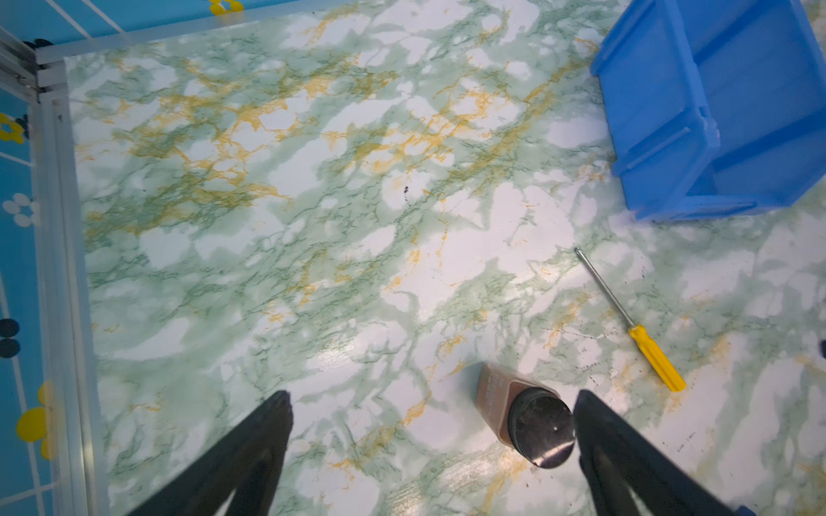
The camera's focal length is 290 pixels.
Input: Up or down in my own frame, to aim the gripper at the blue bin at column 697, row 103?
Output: up
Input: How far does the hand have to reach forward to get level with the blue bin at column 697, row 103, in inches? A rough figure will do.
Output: 9 in
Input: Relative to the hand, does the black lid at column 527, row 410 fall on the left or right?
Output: right
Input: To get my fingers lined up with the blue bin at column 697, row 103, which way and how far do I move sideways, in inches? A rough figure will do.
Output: right 10 in
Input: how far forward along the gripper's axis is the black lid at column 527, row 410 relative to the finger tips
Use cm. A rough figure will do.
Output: 6 cm
